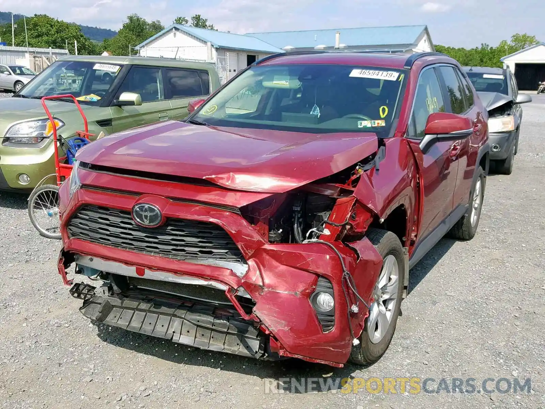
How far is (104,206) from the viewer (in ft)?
9.42

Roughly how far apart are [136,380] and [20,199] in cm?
490

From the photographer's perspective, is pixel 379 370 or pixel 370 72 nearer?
pixel 379 370

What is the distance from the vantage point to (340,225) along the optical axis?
8.85ft

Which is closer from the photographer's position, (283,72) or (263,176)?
(263,176)

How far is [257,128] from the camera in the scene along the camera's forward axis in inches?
150

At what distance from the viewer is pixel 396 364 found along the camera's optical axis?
3.33 m

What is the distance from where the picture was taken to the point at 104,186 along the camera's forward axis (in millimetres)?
2893

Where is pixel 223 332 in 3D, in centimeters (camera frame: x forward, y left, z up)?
(283, 26, -70)

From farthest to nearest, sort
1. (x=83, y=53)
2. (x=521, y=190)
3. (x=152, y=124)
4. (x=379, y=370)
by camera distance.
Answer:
(x=83, y=53) > (x=521, y=190) > (x=152, y=124) > (x=379, y=370)

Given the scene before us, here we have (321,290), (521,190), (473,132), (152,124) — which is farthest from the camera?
(521,190)

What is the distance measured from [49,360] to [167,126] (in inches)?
68.6

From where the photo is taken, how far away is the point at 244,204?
2607 mm

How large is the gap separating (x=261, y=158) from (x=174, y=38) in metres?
41.7

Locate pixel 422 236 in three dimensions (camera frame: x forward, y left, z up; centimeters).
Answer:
(400, -116, -24)

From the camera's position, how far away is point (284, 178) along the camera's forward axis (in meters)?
2.62

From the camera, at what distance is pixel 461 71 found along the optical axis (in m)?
5.66

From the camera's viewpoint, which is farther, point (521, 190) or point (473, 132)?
point (521, 190)

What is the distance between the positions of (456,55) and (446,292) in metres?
71.9

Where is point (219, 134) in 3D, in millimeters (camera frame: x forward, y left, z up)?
(3488, 354, 473)

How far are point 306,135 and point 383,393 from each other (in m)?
1.72

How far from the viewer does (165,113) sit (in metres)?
7.93

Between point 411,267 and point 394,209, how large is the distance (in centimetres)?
77
